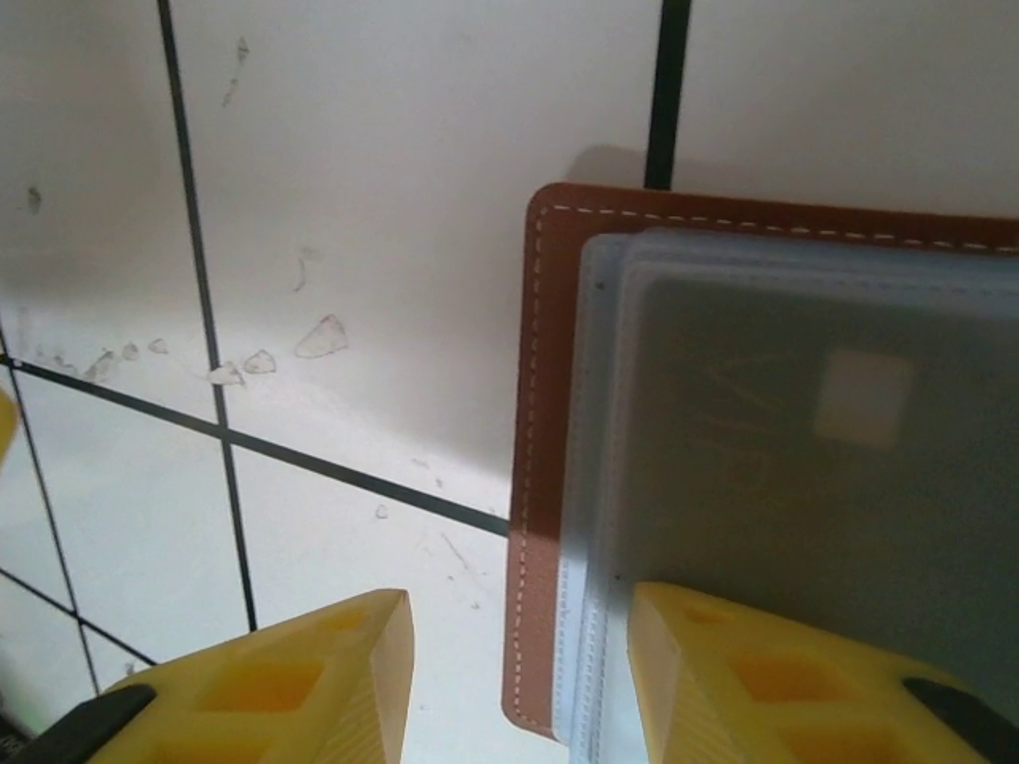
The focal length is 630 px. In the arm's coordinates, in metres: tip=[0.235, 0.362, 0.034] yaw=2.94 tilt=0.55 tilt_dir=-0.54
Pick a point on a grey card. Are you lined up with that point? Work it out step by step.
Grey card: at (830, 495)
Where the gripper would land: (563, 574)
Error right in the picture ≈ 0.038 m
Error up in the picture ≈ 0.024 m
Picture right, in the arm's axes = (cos(yaw), sin(yaw)) = (cos(2.94), sin(2.94)) = (-0.980, 0.200)
Picture up, in the arm's axes = (-sin(yaw), cos(yaw)) = (-0.200, -0.980)
Move = error right × picture right + error up × picture up = 0.038 × (-0.980, 0.200) + 0.024 × (-0.200, -0.980) = (-0.042, -0.016) m
New position = tip + move = (0.235, 0.362) + (-0.042, -0.016) = (0.193, 0.346) m
Length of the move = √((-0.042)² + (-0.016)²) = 0.045 m
Lined up (within 0.02 m)? 0.045 ≥ 0.02, so no
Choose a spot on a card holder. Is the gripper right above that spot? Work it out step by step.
Card holder: at (534, 478)
Where the gripper would land: (563, 574)
Error right in the picture ≈ -0.005 m
Error up in the picture ≈ 0.015 m
Picture right, in the arm's axes = (cos(yaw), sin(yaw)) = (cos(2.94), sin(2.94)) = (-0.980, 0.200)
Picture up, in the arm's axes = (-sin(yaw), cos(yaw)) = (-0.200, -0.980)
Move = error right × picture right + error up × picture up = -0.005 × (-0.980, 0.200) + 0.015 × (-0.200, -0.980) = (0.002, -0.016) m
New position = tip + move = (0.235, 0.362) + (0.002, -0.016) = (0.237, 0.346) m
Length of the move = √(0.002² + (-0.016)²) = 0.016 m
Lined up (within 0.02 m)? 0.016 < 0.02, so yes
